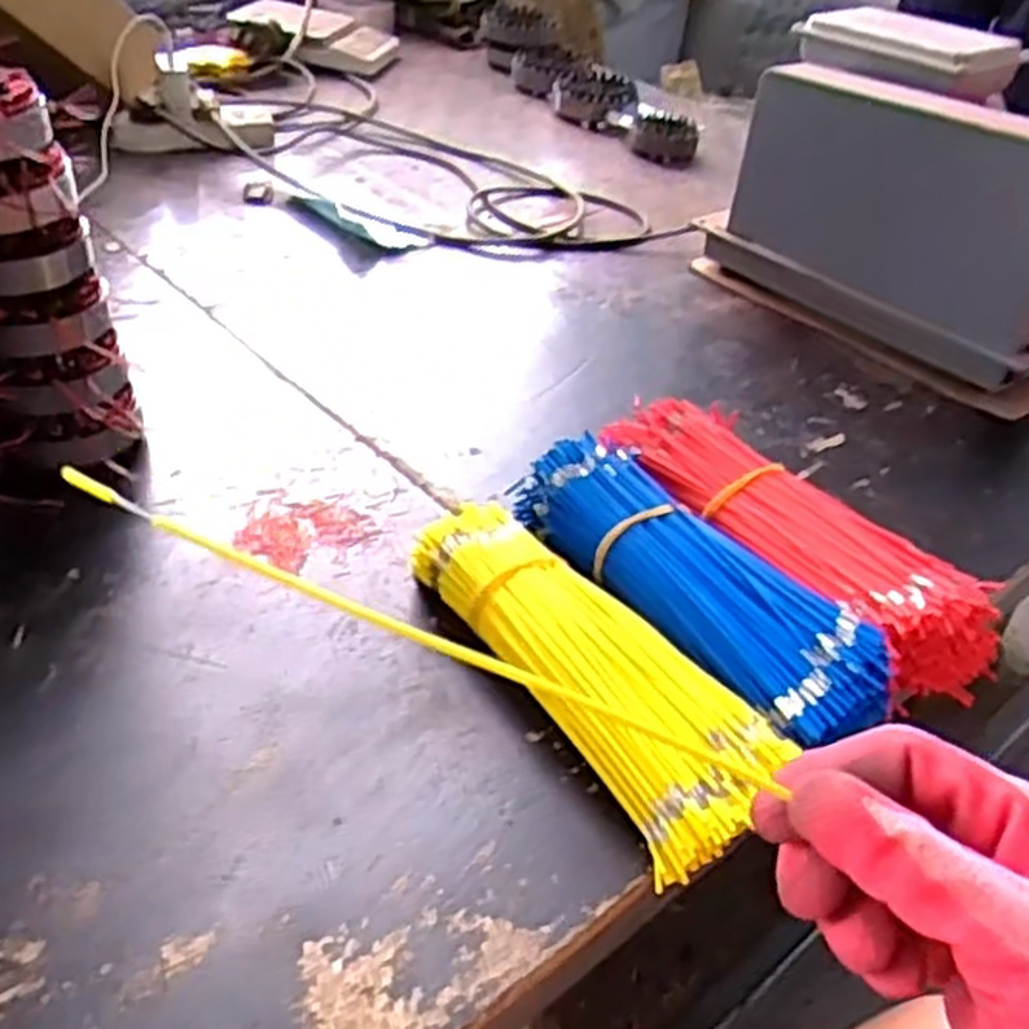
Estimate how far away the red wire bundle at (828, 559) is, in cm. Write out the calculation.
Edges: (599, 432), (991, 671)
True size ≈ 28.5 cm
Apparent size = sqrt((991 - 599)^2 + (671 - 432)^2) = 459 px
Focal length ≈ 1020 px
Depth = focal length * true size / apparent size = 1020 * 28.5 / 459 = 63.3 cm
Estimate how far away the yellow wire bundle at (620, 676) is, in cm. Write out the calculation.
Edges: (467, 503), (731, 844)
True size ≈ 22.3 cm
Apparent size = sqrt((731 - 467)^2 + (844 - 503)^2) = 431 px
Depth = focal length * true size / apparent size = 1020 * 22.3 / 431 = 52.8 cm
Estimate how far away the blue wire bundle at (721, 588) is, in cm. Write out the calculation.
Edges: (544, 454), (882, 722)
True size ≈ 24.3 cm
Apparent size = sqrt((882 - 544)^2 + (722 - 454)^2) = 431 px
Depth = focal length * true size / apparent size = 1020 * 24.3 / 431 = 57.5 cm
